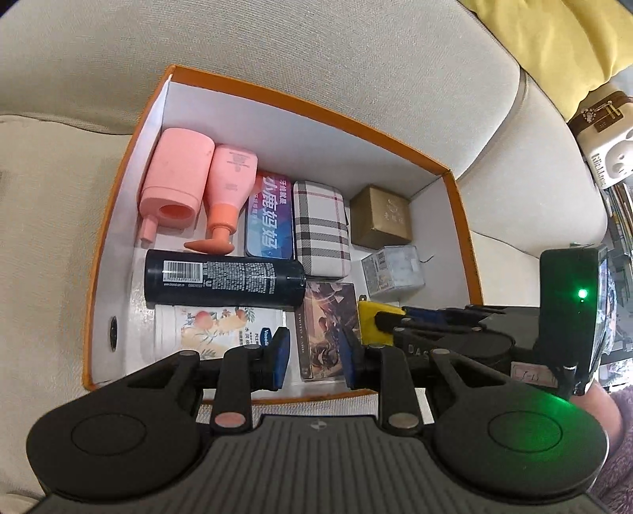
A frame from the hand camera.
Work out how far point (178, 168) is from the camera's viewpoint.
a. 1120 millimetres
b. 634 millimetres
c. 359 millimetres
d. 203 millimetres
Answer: d. 203 millimetres
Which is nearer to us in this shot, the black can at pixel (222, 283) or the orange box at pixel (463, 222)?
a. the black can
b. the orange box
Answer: a. the black can
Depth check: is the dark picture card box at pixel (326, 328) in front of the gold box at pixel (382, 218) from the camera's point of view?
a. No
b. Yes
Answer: b. Yes
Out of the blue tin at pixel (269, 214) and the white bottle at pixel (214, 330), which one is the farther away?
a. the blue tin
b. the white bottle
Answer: a. the blue tin
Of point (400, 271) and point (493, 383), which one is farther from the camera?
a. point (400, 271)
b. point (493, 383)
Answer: a. point (400, 271)
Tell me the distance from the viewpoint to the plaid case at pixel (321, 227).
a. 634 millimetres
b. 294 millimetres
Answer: b. 294 millimetres
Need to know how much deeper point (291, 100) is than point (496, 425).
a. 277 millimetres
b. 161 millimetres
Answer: b. 161 millimetres
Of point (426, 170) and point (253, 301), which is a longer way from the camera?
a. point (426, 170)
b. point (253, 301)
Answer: a. point (426, 170)
